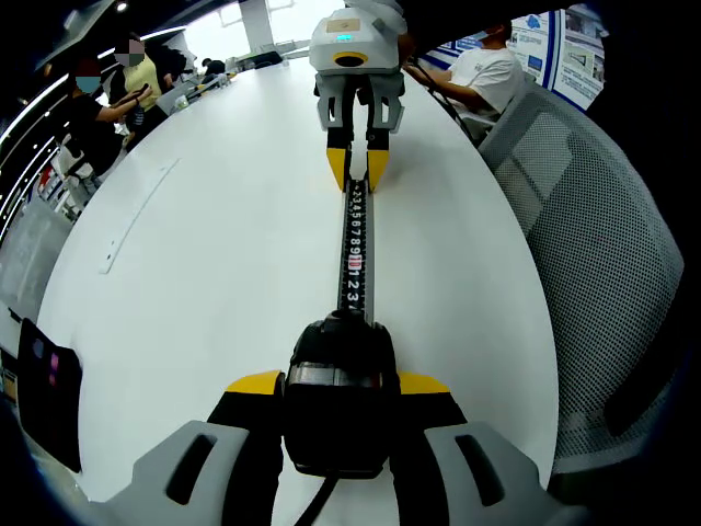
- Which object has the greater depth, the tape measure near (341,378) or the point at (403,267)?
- The point at (403,267).
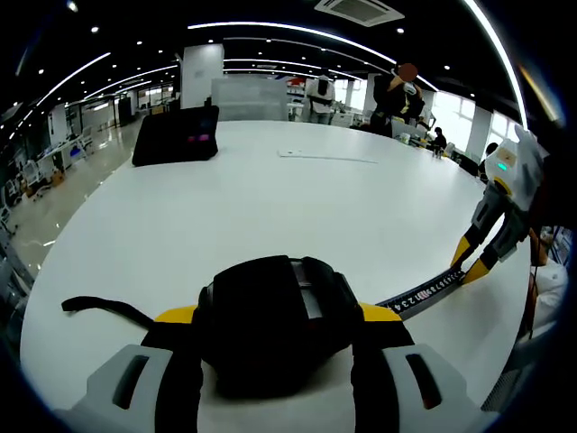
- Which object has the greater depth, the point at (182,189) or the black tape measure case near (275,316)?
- The point at (182,189).
